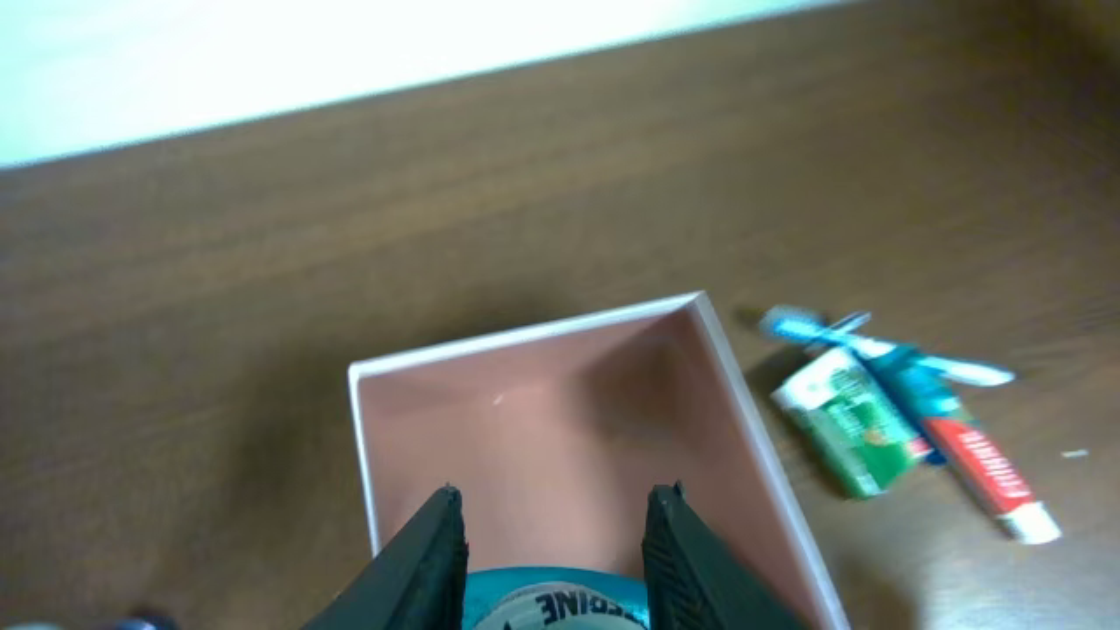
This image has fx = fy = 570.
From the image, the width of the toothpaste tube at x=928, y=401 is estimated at 30 mm.
